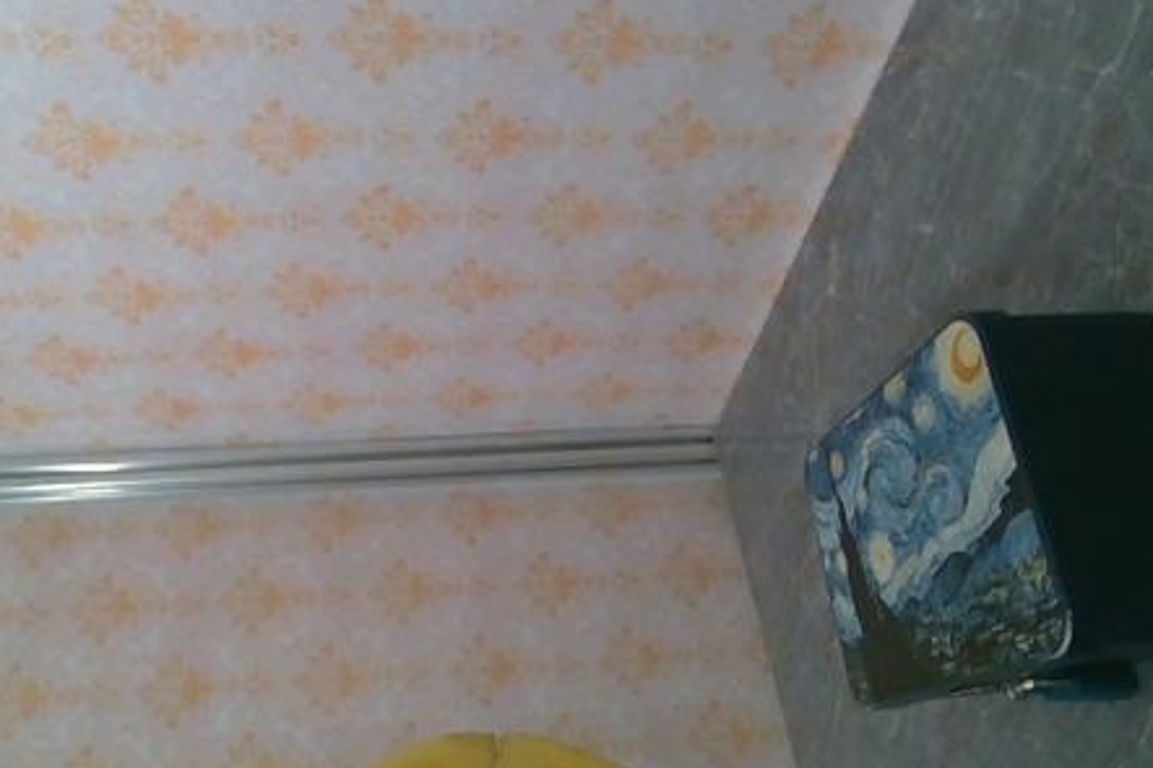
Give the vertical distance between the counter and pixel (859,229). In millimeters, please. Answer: 0
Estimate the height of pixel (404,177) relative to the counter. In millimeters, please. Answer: 270
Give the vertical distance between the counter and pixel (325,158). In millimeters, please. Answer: 319
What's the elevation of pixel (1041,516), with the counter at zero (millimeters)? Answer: 74
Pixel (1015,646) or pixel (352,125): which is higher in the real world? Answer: pixel (352,125)
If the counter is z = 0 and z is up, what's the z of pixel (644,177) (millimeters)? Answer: 112
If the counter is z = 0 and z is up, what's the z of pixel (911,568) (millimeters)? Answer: 76
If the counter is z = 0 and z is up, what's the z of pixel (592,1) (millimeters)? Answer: 167
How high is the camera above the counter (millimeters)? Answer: 295
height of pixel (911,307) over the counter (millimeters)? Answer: 0
